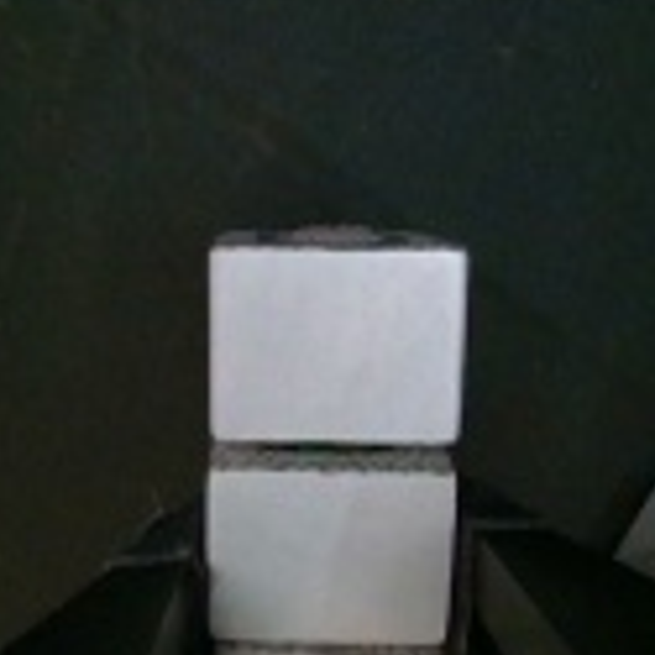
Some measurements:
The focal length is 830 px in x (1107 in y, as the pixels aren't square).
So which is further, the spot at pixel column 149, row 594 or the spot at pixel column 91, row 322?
It would be the spot at pixel column 91, row 322.
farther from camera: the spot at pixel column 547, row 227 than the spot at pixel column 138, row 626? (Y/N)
Y
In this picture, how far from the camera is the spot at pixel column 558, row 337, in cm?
18.5 centimetres.
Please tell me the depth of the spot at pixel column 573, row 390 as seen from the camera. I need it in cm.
18.6 centimetres or so.
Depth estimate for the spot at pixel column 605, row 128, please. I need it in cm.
Approximately 17.9 centimetres.
